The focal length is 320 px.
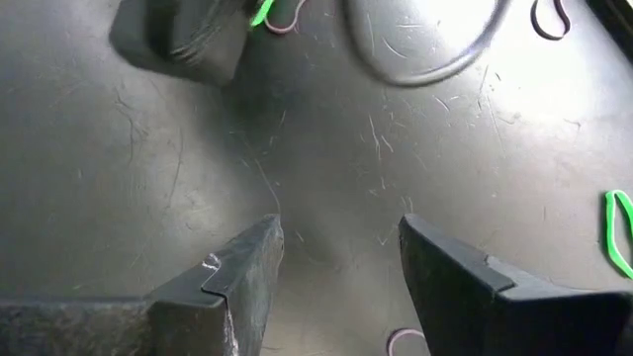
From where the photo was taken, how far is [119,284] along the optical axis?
220mm

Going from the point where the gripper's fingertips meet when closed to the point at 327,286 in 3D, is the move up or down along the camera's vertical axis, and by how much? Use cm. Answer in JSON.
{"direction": "down", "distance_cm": 6.3}

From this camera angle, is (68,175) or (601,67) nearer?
(68,175)

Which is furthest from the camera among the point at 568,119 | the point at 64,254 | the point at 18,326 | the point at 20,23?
the point at 568,119

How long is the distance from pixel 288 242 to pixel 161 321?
0.21 metres

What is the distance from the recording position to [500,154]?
28.1 centimetres

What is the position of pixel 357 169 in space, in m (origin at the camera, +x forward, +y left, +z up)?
(0.259, -0.033, 0.006)

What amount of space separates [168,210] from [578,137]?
0.36m

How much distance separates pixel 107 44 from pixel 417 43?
258mm

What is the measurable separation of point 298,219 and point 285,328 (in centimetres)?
7.9

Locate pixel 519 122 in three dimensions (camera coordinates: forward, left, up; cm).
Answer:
(28.9, -18.5, 5.0)

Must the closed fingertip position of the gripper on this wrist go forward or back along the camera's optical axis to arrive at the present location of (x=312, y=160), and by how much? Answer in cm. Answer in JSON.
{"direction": "forward", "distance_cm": 14.6}

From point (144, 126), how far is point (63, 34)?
9.6 centimetres

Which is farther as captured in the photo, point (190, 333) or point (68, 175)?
point (68, 175)

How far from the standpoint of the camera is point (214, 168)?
0.24 metres

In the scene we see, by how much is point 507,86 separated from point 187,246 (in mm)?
307

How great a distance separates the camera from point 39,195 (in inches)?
8.77

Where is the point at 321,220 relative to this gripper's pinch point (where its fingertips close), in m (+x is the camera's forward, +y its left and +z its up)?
(0.139, 0.006, -0.014)

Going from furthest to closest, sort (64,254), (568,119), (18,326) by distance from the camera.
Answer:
1. (568,119)
2. (64,254)
3. (18,326)

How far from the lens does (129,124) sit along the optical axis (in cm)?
23.9

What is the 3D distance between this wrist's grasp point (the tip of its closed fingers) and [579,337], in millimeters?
71

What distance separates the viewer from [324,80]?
26.8 centimetres

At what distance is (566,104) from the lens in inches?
11.83

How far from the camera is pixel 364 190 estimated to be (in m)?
0.26

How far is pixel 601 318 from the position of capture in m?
0.04

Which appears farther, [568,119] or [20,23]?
[568,119]

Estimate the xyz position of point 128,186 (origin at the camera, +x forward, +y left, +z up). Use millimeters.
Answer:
(232, 136, -6)
